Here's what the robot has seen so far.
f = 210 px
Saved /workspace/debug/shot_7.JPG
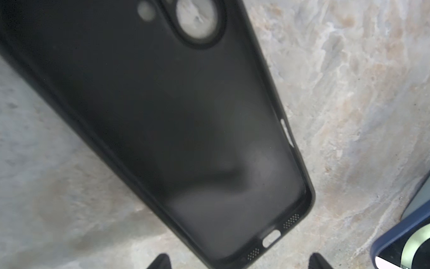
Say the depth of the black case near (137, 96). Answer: 9.0 centimeters
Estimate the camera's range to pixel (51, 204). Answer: 9.2 centimeters
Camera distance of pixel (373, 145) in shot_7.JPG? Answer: 13.9 centimeters
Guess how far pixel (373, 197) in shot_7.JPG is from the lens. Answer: 15.5 centimeters
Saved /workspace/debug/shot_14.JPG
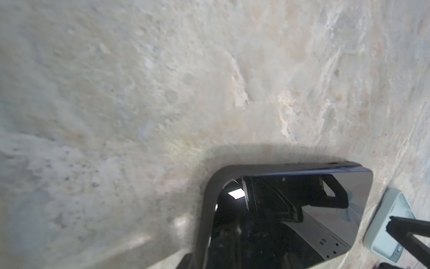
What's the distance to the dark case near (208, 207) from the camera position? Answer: 9.5 centimeters
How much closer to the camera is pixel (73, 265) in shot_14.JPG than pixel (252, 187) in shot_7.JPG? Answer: 3.5 centimeters
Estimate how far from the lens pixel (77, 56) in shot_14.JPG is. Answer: 7.2 centimeters
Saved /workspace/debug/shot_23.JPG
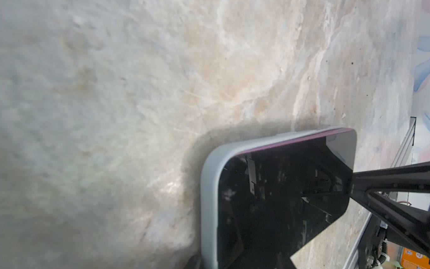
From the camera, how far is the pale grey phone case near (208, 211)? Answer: 8.6 centimeters
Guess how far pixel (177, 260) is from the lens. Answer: 9.0 centimeters
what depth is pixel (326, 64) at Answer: 15.3 centimeters
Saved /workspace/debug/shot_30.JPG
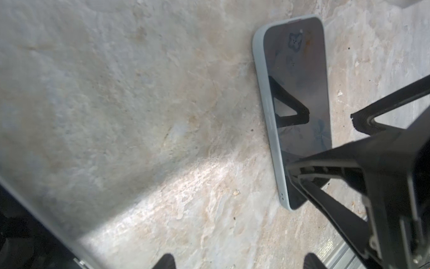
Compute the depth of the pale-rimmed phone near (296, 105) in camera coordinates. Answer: 17.3 centimeters
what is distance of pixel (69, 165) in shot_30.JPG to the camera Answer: 11.0 centimeters
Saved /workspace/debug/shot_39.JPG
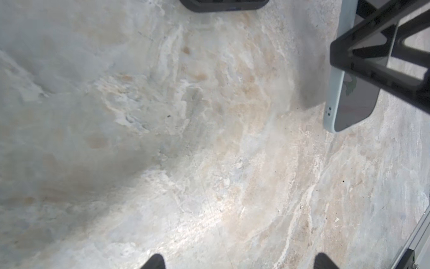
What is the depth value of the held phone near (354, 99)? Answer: 16.6 centimeters
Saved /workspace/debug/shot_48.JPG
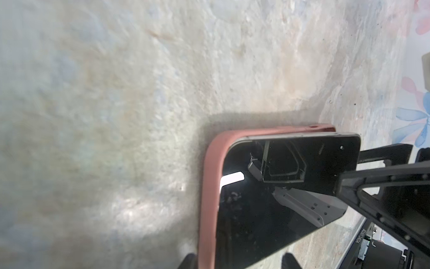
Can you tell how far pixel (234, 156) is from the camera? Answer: 10.1 centimeters
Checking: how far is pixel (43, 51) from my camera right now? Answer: 6.0 centimeters
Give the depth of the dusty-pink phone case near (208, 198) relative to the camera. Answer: 10.3 centimeters
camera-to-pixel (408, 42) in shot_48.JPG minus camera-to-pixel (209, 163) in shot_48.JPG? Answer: 37.8 centimeters
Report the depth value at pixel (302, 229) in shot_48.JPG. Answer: 15.4 centimeters
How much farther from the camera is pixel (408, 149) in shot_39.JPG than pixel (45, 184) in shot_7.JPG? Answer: 25.8 centimeters
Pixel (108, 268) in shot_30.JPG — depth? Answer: 12.4 centimeters
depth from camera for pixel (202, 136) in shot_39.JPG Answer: 14.7 centimeters
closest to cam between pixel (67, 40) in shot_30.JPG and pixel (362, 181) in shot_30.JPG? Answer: pixel (362, 181) in shot_30.JPG
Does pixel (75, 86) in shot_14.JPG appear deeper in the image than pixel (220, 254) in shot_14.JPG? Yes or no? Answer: no
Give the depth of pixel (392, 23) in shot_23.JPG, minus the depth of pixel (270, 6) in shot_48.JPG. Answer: 13.0 centimeters
